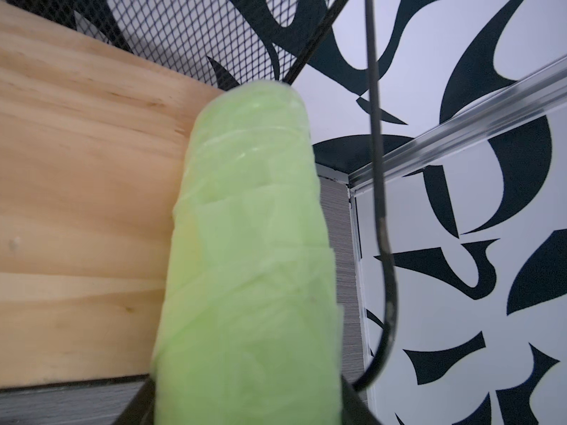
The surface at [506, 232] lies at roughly 35.2 centimetres from the camera.
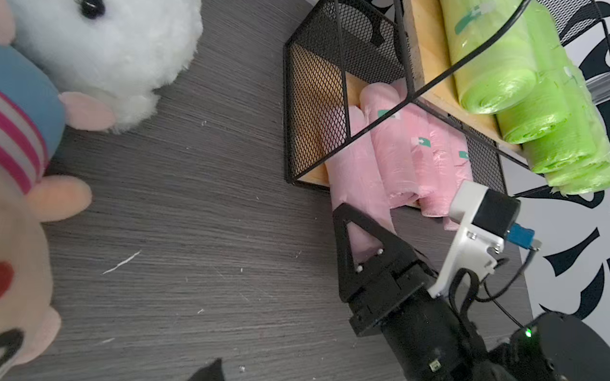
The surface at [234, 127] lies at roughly 31.2 centimetres from the camera.
